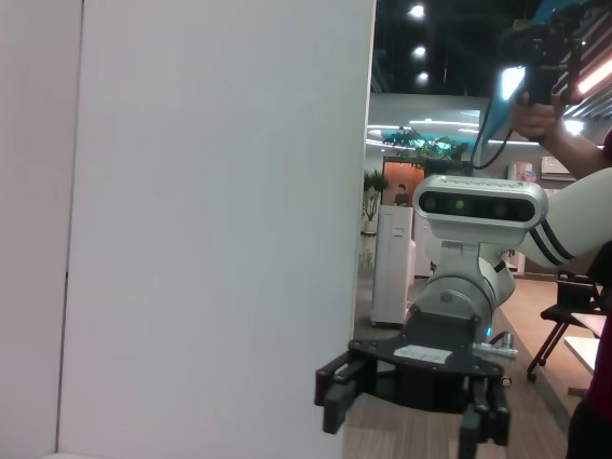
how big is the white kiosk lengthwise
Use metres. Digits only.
0.77
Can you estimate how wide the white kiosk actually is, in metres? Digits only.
0.25
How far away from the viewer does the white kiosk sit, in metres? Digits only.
4.22
